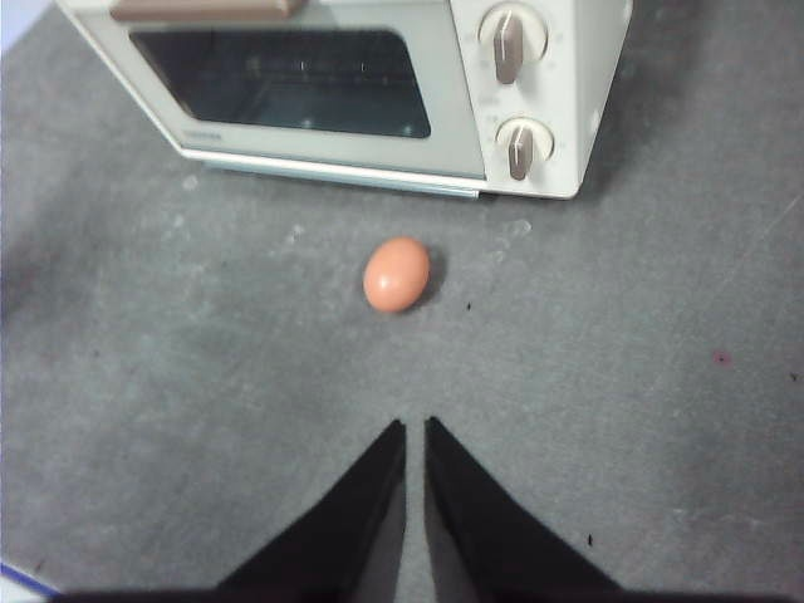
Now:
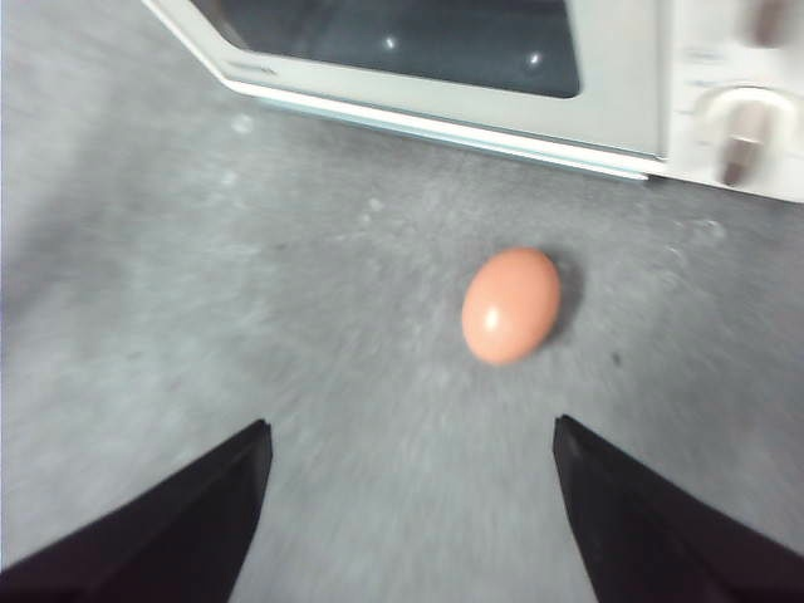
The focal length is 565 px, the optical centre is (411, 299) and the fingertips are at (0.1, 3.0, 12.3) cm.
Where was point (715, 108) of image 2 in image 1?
[502, 134]
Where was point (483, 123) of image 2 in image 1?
[373, 164]
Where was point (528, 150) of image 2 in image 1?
[404, 181]
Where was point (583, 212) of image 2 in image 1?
[445, 222]
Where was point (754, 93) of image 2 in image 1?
[519, 121]
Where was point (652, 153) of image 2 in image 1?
[479, 175]
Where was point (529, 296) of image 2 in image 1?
[409, 266]
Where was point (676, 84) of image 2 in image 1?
[481, 122]
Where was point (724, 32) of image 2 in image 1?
[495, 85]
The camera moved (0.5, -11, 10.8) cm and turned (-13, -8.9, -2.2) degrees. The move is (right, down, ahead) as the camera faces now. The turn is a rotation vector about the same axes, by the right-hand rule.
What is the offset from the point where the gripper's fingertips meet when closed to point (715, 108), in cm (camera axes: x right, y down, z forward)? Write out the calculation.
Same point in image 1: (502, 134)
Lens distortion: small
With the camera's turn undone = (502, 134) rotated by (13, 8.9, 2.2) degrees = (620, -23)
Disparity in y = -23 - 108 = -131 px
Pixels from centre = -23 - 299 = -322 px
Depth = (focal length * move down - pixels from centre * move ahead) / disparity = (565 * (-11) - (-322) * 10.8) / (-131) = (-6215 - (-3477.6)) / (-131) = -2737.4 / (-131) = 20.9 cm
Right of the camera ~ 11.1 cm
Down from the camera ~ -7.0 cm
Offset = (right, down, depth) - fingertips = (11.1, -7.0, 20.9) - (0.1, 3.0, 12.3) = (11.0, -10.0, 8.6) cm
Is that point where the fingertips would close? no
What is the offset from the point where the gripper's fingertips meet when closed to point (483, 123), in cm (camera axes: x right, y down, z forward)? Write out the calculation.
Same point in image 1: (373, 164)
Lens distortion: small
With the camera's turn undone = (373, 164) rotated by (13, 8.9, 2.2) degrees = (470, 18)
Disparity in y = 18 - 123 = -105 px
Pixels from centre = 18 - 299 = -281 px
Depth = (focal length * move down - pixels from centre * move ahead) / disparity = (565 * (-11) - (-281) * 10.8) / (-105) = (-6215 - (-3034.8)) / (-105) = -3180.2 / (-105) = 30.3 cm
Right of the camera = (x - centre x) * depth / focal length = (483 - 411) * 30.3 / 565 = 3.9 cm
Down from the camera = (y - centre y) * depth / focal length = (123 - 299) * 30.3 / 565 = -9.4 cm
Offset = (right, down, depth) - fingertips = (3.9, -9.4, 30.3) - (0.1, 3.0, 12.3) = (3.8, -12.4, 18.0) cm
Is that point where the fingertips would close? no
